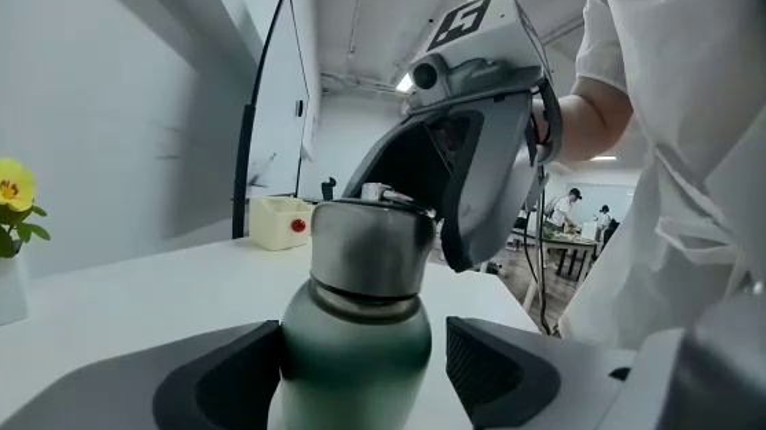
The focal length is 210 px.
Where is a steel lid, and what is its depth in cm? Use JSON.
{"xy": [366, 249], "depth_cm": 6.4}
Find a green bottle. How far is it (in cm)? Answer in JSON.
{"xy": [354, 393], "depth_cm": 6.1}
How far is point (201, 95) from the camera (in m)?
0.67
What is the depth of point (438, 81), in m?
0.12
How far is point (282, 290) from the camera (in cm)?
26.7
